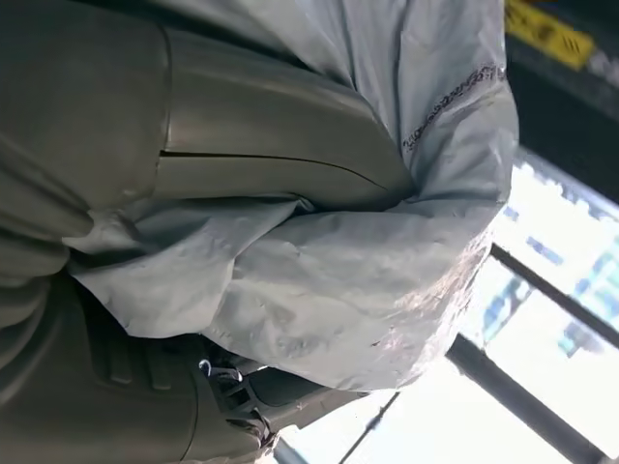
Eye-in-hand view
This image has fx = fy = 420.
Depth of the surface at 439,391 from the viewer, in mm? about 2168 mm
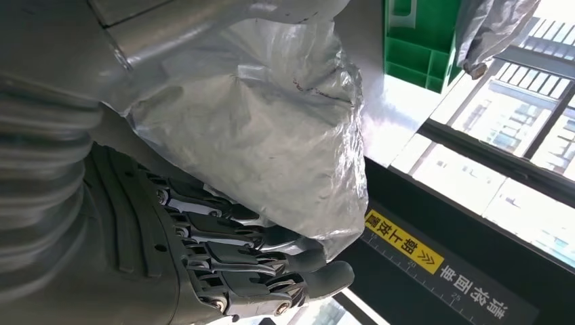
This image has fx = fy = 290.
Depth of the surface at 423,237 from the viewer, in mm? about 301 mm
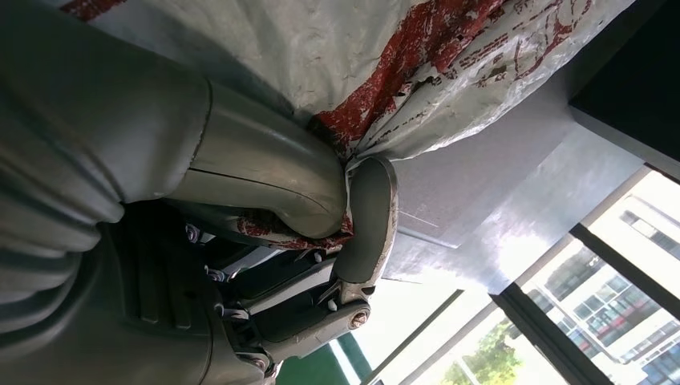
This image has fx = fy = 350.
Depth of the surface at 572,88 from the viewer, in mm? about 222 mm
